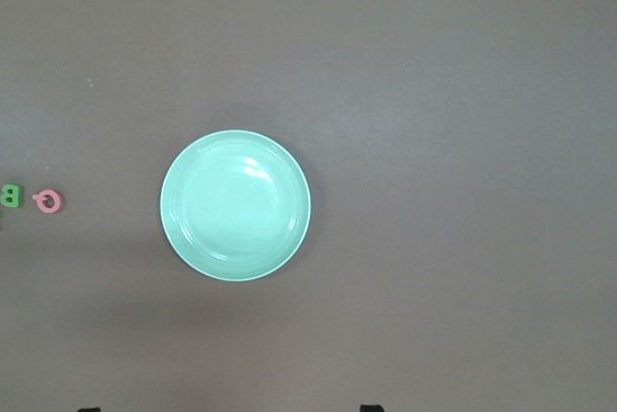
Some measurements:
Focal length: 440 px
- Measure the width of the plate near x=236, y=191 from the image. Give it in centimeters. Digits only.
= 19.7
